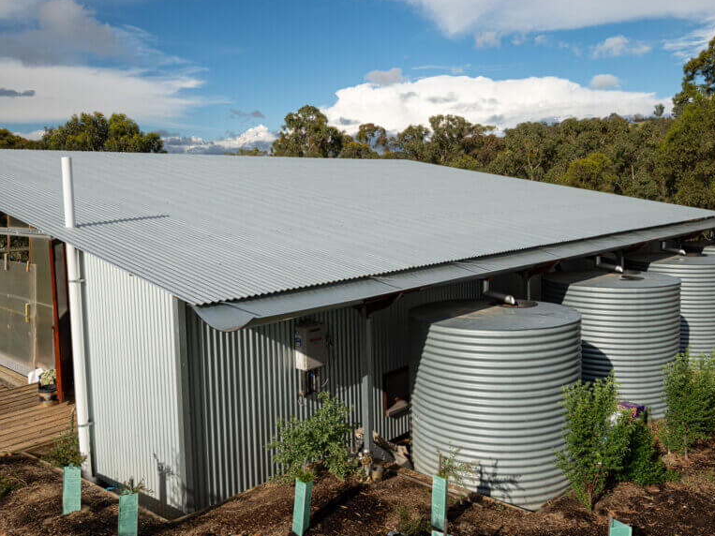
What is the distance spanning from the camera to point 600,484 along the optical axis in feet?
27.2

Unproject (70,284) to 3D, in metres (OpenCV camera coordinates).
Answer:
(-4.03, 0.23, 8.46)

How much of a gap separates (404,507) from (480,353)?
7.38ft

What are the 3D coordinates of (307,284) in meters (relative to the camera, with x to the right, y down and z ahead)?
(-0.61, 0.20, 7.34)

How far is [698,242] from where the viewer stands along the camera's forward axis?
64.1 ft

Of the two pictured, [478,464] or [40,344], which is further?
[40,344]

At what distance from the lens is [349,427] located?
355 inches

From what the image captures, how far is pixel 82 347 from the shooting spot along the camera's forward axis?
8616mm

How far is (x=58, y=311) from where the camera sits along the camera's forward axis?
449 inches

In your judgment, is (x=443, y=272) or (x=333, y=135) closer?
(x=443, y=272)

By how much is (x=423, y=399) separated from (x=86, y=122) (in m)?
35.1

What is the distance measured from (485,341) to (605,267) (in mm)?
6693

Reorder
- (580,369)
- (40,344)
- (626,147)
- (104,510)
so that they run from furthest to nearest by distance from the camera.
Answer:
1. (626,147)
2. (40,344)
3. (580,369)
4. (104,510)

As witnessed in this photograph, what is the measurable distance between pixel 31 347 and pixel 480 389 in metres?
9.38

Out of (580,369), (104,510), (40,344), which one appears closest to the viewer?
(104,510)

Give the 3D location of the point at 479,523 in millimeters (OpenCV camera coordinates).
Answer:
(1478, 3093, 7346)

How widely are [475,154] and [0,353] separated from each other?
211 ft

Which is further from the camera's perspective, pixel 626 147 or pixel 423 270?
pixel 626 147

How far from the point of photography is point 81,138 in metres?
36.0

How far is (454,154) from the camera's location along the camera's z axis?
69623mm

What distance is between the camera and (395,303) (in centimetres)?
1012

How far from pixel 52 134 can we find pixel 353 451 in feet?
114

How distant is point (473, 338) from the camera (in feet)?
27.2
